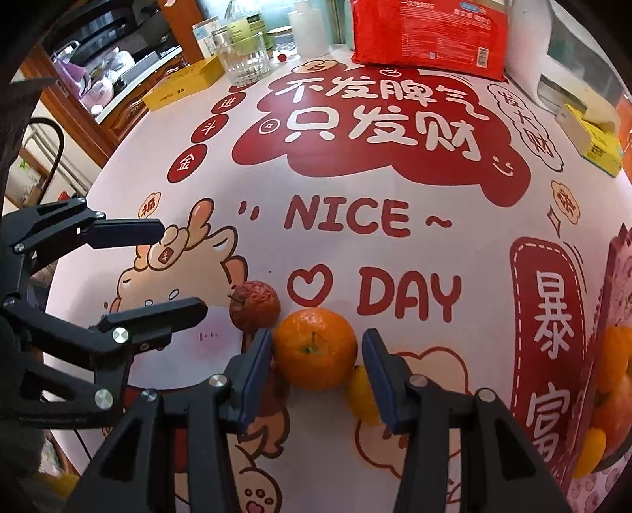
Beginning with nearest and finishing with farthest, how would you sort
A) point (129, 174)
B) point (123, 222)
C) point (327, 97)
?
point (123, 222)
point (327, 97)
point (129, 174)

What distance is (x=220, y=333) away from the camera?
0.156 m

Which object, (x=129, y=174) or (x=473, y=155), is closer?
(x=473, y=155)

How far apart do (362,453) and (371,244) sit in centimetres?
13.8

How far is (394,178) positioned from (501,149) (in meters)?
0.148

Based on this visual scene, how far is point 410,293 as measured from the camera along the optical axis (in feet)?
0.478

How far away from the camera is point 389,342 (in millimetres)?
137

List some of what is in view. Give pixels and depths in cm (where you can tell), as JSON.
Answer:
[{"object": "orange", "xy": [315, 347], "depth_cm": 10.6}, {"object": "wrinkled dark-red fruit", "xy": [254, 305], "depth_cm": 13.2}, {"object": "small yellow fruit", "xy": [362, 397], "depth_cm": 10.7}, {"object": "red package", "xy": [430, 31]}, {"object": "yellow box", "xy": [185, 80]}, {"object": "clear glass", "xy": [245, 61]}]

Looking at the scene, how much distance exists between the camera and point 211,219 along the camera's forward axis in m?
0.194

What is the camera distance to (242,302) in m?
0.132

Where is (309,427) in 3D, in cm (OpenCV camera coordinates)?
(-0.4, 9.5, 12.5)

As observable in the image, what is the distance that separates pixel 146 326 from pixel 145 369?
11.7cm

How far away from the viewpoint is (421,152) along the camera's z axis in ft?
0.614

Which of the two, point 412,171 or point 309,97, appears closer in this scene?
point 412,171

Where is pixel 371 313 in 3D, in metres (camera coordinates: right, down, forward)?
(0.034, 0.026, 0.145)

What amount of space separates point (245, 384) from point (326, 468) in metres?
0.094

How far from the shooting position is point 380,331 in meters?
0.140

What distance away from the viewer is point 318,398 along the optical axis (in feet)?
0.431
